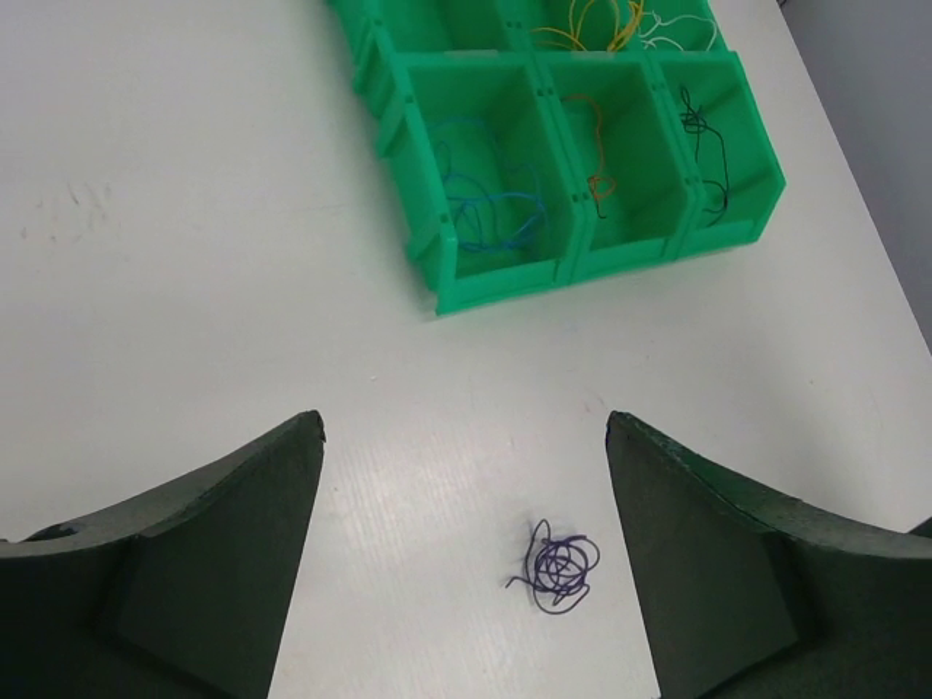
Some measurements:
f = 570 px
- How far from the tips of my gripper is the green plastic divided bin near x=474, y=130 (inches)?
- Around 16.2 inches
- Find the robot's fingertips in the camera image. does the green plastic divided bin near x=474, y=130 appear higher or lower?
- Higher
